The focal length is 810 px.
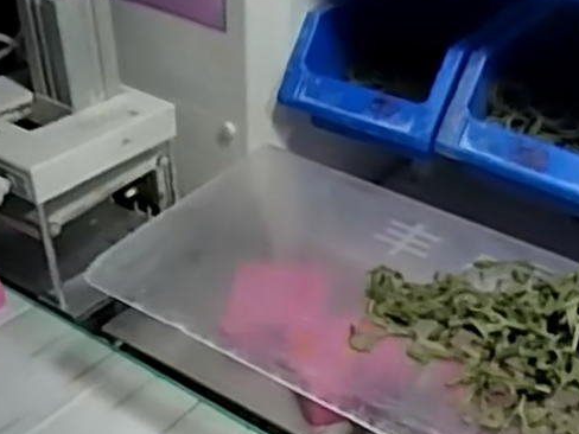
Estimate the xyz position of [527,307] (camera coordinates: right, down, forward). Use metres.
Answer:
(0.120, 0.046, 0.395)

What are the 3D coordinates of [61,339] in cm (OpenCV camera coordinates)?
(-15.0, 8.4, 55.1)

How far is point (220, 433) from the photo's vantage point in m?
0.48

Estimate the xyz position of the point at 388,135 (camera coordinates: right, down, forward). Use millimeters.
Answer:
(66, -51, 535)

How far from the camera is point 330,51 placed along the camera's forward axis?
1.946ft

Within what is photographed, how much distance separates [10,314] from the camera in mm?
567

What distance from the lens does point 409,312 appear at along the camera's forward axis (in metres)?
0.42

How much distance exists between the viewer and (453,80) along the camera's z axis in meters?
0.52

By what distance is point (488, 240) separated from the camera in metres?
0.48

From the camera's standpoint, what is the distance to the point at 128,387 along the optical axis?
0.51 metres

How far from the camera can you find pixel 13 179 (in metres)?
0.54

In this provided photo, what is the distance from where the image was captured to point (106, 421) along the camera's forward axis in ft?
1.60
